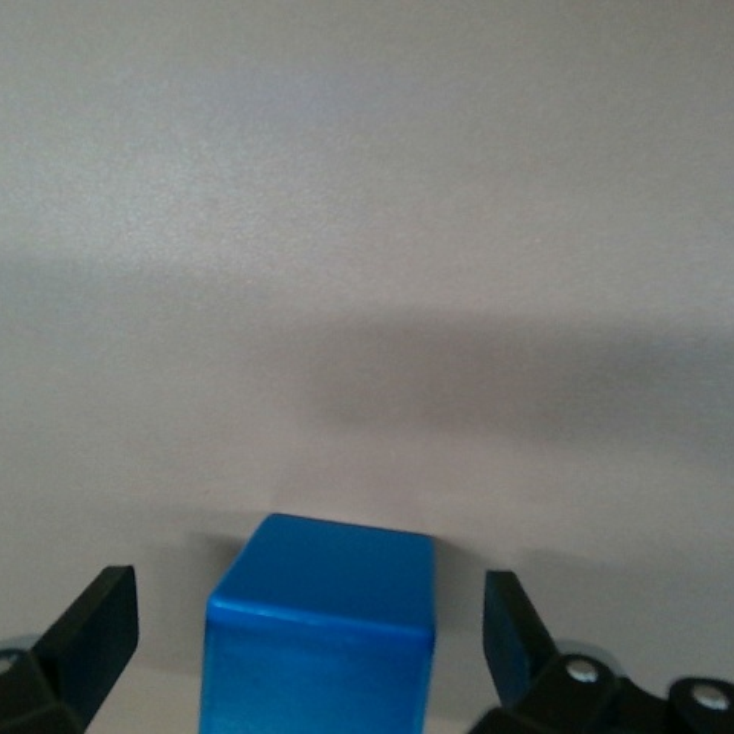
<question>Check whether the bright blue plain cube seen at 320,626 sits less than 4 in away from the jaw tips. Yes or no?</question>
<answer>Yes.</answer>
